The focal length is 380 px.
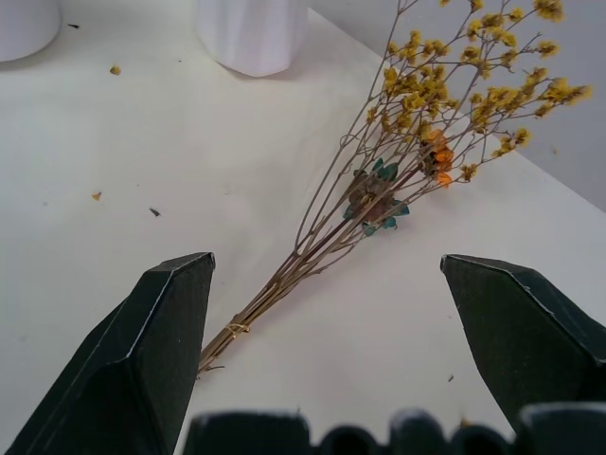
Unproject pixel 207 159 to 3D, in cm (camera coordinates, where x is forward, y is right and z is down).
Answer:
(24.3, -5.8, -4.3)

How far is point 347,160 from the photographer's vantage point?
0.269 m

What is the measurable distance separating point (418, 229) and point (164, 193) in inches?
6.55

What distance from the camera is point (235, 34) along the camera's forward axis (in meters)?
0.256

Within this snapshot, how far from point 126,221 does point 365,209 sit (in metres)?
0.139

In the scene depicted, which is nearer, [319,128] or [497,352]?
[497,352]

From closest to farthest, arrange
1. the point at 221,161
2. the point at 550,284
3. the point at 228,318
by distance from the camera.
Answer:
the point at 550,284, the point at 228,318, the point at 221,161

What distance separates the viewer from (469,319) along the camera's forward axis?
0.093 metres

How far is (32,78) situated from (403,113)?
24.1 centimetres

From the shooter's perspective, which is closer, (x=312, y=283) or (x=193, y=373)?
(x=193, y=373)

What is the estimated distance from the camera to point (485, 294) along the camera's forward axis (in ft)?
0.278

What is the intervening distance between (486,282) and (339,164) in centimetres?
19.0

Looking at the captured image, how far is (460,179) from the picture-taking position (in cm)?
28.8

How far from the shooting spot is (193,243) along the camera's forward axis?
0.213 m

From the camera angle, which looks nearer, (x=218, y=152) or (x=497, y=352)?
(x=497, y=352)

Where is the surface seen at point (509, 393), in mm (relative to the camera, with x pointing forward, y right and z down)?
(76, 44, 35)

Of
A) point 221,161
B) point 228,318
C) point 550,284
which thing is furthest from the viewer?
point 221,161

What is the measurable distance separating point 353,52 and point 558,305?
31.3 centimetres

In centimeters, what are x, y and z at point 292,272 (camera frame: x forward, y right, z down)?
(21.9, -0.3, 2.7)

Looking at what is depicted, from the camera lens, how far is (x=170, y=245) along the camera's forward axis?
209 mm

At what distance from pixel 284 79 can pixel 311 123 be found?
4.7cm

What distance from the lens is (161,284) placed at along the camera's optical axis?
73mm

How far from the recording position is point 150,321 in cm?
6.5
